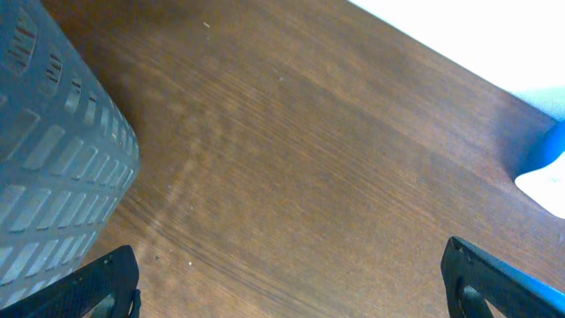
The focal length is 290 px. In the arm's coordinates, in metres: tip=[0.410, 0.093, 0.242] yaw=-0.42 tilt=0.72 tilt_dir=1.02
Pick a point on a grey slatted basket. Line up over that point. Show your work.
Grey slatted basket: pixel (69, 148)
Spot straight below the gripper: (256, 241)
Gap right in the image ≈ -0.125 m
Gap up in the image ≈ 0.059 m
Image right, in the arm's axes = (cos(yaw), sin(yaw)) = (cos(-0.42), sin(-0.42)) = (0.913, -0.408)
Image up, in the arm's axes = (-sin(yaw), cos(yaw)) = (0.408, 0.913)
Move = gap right * image right + gap up * image up = -0.125 * (0.913, -0.408) + 0.059 * (0.408, 0.913) = (-0.090, 0.105) m
Goal = tip + move = (0.410, 0.093) + (-0.090, 0.105) = (0.320, 0.198) m
Length of the move = sqrt((-0.090)^2 + 0.105^2) = 0.138 m
Lined up before the move (within 0.02 m)? 0.138 >= 0.02, so no
